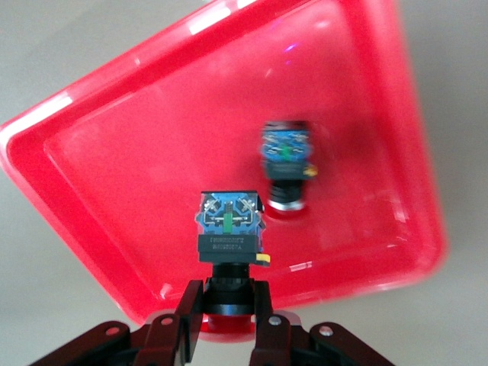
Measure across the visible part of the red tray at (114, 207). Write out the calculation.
Actual size ≈ 32.8 cm
Opposite edges: (60, 236), (416, 103)
Size in pixels = √((416 − 60)² + (236 − 103)²) = 380 px
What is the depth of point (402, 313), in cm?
32.7
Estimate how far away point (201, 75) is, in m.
0.229
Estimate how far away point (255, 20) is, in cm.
20.2
